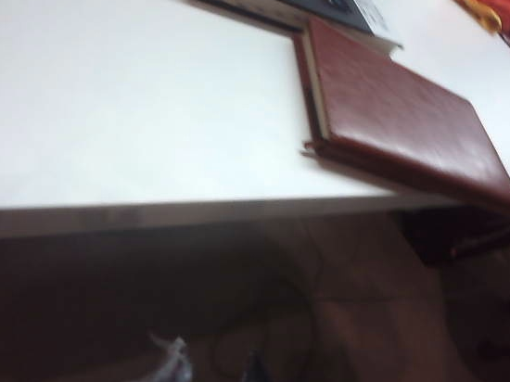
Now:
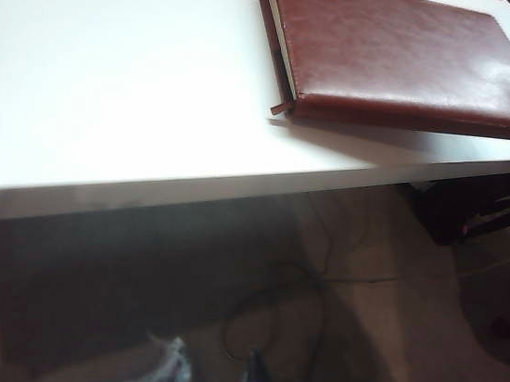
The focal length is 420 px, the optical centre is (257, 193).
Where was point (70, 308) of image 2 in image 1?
[58, 320]
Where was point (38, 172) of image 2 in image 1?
[69, 194]
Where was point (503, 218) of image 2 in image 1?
[489, 241]
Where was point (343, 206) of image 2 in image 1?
[334, 224]
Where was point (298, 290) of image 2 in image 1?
[288, 308]
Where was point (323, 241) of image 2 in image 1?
[313, 259]
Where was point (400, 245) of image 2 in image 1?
[389, 265]
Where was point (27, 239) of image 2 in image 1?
[18, 249]
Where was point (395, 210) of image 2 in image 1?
[385, 230]
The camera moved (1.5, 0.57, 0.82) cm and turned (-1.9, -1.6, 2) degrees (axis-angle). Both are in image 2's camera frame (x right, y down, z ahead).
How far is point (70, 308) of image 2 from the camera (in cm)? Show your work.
In image 1: (58, 320)
Lens distortion: small
Without the rotation = (58, 320) rotated by (1.9, 1.6, -2) degrees = (78, 310)
Parallax in x = 78 - 70 = 8 px, too small to triangulate
Depth by eye ≈ 84.2 cm
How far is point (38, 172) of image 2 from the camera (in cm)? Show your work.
In image 1: (69, 194)
Lens distortion: small
Without the rotation = (69, 194) rotated by (1.9, 1.6, -2) degrees = (83, 186)
Parallax in x = 83 - 38 = 45 px
Pixels from centre = 83 - 257 = -174 px
Depth = (focal length * move right - pixels from centre * move ahead) / parallax = (420 * 1.5 - (-174) * 0.82) / 45 = (630 - (-142.68)) / 45 = 772.68 / 45 = 17.2 cm
